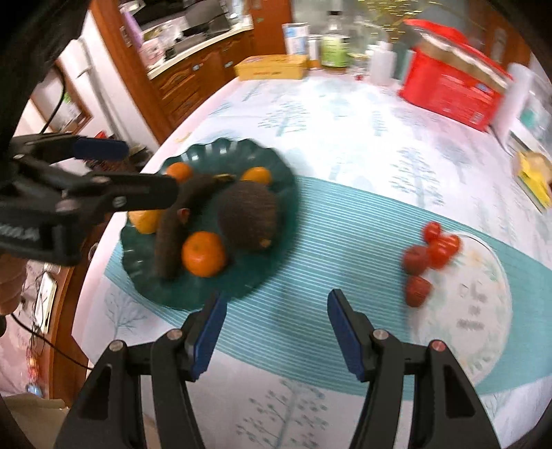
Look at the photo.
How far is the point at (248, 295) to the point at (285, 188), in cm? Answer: They're about 12.3 centimetres apart.
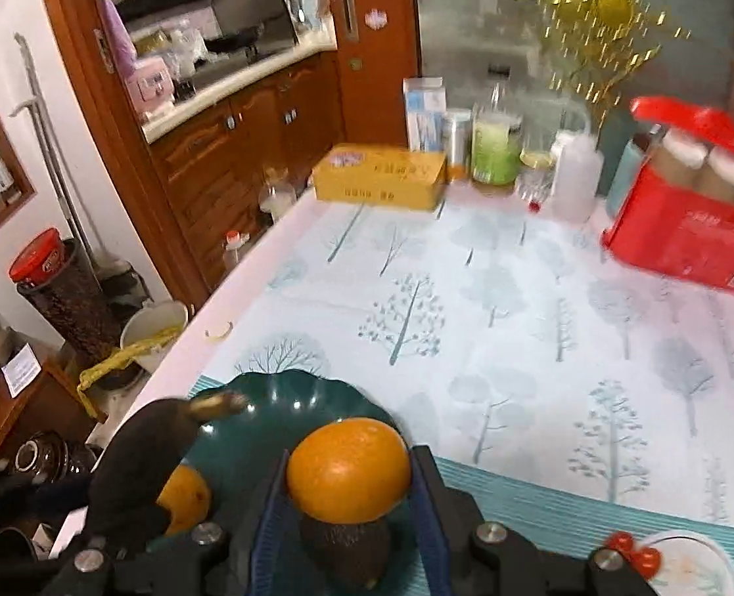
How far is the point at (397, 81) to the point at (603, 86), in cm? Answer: They're about 33.3 centimetres apart.
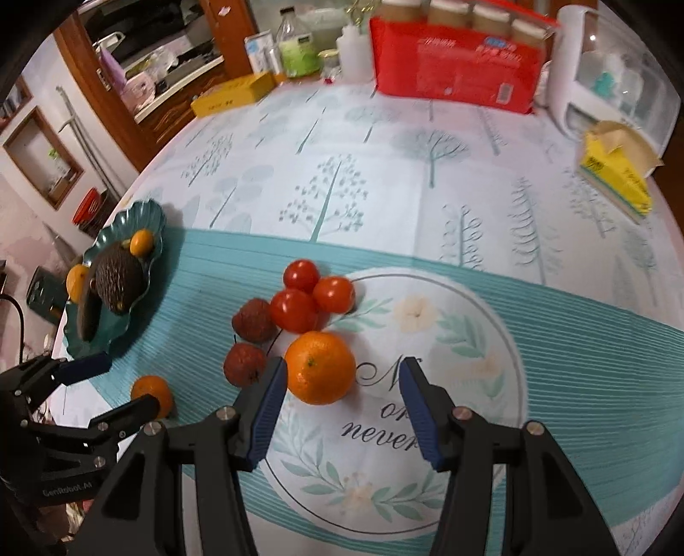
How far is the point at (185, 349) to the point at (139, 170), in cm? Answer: They're about 124.4 centimetres apart.
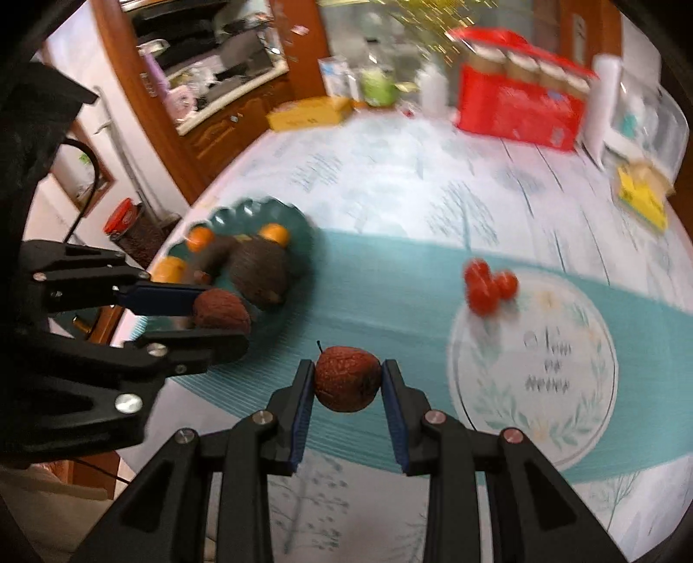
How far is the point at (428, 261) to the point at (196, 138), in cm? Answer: They're about 135.2 centimetres apart.
